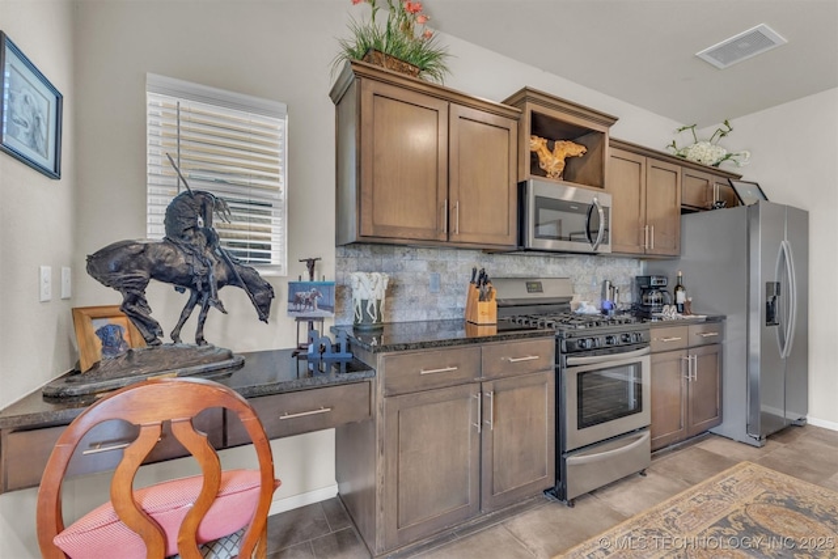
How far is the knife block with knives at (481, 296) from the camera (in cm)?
233.4
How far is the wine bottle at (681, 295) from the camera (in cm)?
328.3
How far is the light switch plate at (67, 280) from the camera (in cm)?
154.8
